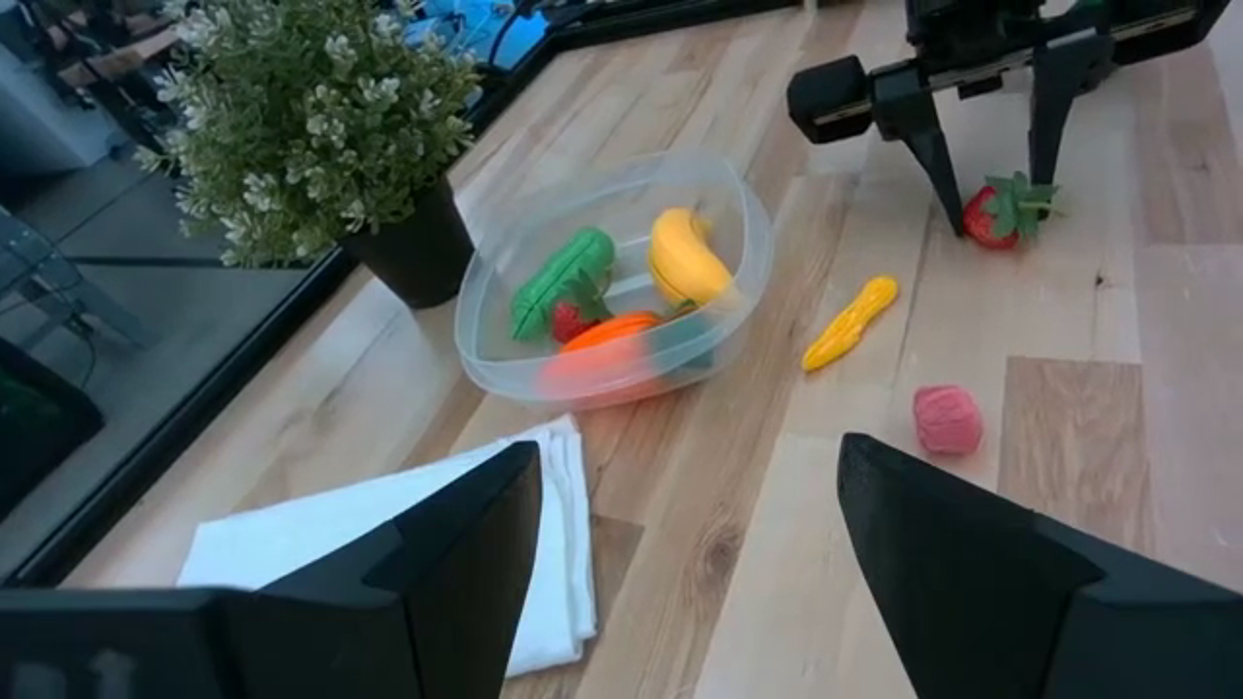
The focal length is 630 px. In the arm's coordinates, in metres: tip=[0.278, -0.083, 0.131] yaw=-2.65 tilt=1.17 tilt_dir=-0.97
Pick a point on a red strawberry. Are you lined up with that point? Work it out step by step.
Red strawberry: at (568, 323)
Spot straight below the gripper: below the image
Error right in the image ≈ -0.079 m
Error up in the image ≈ 0.201 m
Image right, in the arm's axes = (cos(yaw), sin(yaw)) = (cos(-2.65), sin(-2.65)) = (-0.882, -0.472)
Image up, in the arm's axes = (-sin(yaw), cos(yaw)) = (0.472, -0.882)
Move = error right × image right + error up × image up = -0.079 × (-0.882, -0.472) + 0.201 × (0.472, -0.882) = (0.165, -0.140) m
Target = tip + move = (0.278, -0.083) + (0.165, -0.140) = (0.443, -0.223) m
Length of the move = √(0.165² + (-0.140)²) = 0.216 m
Lined up (within 0.02 m)? 0.216 ≥ 0.02, so no
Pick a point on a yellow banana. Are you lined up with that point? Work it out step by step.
Yellow banana: at (839, 338)
Spot straight below the gripper: below the image
Error right in the image ≈ 0.060 m
Error up in the image ≈ 0.162 m
Image right, in the arm's axes = (cos(yaw), sin(yaw)) = (cos(-2.65), sin(-2.65)) = (-0.882, -0.472)
Image up, in the arm's axes = (-sin(yaw), cos(yaw)) = (0.472, -0.882)
Move = error right × image right + error up × image up = 0.060 × (-0.882, -0.472) + 0.162 × (0.472, -0.882) = (0.024, -0.171) m
Target = tip + move = (0.278, -0.083) + (0.024, -0.171) = (0.302, -0.254) m
Length of the move = √(0.024² + (-0.171)²) = 0.173 m
Lined up (within 0.02 m)? 0.173 ≥ 0.02, so no
